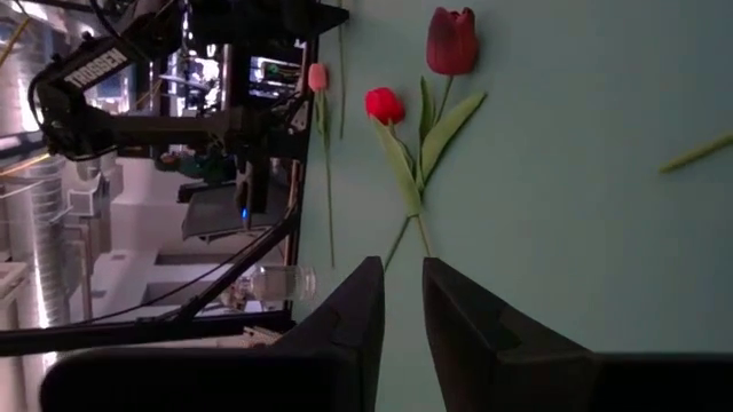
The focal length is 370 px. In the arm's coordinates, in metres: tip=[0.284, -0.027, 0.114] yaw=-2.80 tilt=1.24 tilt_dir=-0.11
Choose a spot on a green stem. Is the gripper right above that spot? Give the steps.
Green stem: pixel (665, 169)
Spot straight below the gripper: (666, 260)
Error right in the picture ~ 0.002 m
Error up in the picture ~ 0.038 m
Picture right, in the arm's axes = (cos(yaw), sin(yaw)) = (cos(-2.80), sin(-2.80)) = (-0.942, -0.335)
Picture up, in the arm's axes = (-sin(yaw), cos(yaw)) = (0.335, -0.942)
Move = error right * picture right + error up * picture up = 0.002 * (-0.942, -0.335) + 0.038 * (0.335, -0.942) = (0.011, -0.036) m
Goal = tip + move = (0.284, -0.027) + (0.011, -0.036) = (0.295, -0.063) m
Length of the move = sqrt(0.011**2 + (-0.036)**2) = 0.038 m
Lined up (within 0.02 m)? 0.038 >= 0.02, so no
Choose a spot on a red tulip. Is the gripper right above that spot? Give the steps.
Red tulip: pixel (451, 33)
Spot straight below the gripper: (666, 260)
Error right in the picture ~ -0.105 m
Error up in the picture ~ 0.146 m
Picture right, in the arm's axes = (cos(yaw), sin(yaw)) = (cos(-2.80), sin(-2.80)) = (-0.942, -0.335)
Picture up, in the arm's axes = (-sin(yaw), cos(yaw)) = (0.335, -0.942)
Move = error right * picture right + error up * picture up = -0.105 * (-0.942, -0.335) + 0.146 * (0.335, -0.942) = (0.148, -0.102) m
Goal = tip + move = (0.284, -0.027) + (0.148, -0.102) = (0.432, -0.129) m
Length of the move = sqrt(0.148**2 + (-0.102)**2) = 0.180 m
Lined up (within 0.02 m)? 0.180 >= 0.02, so no
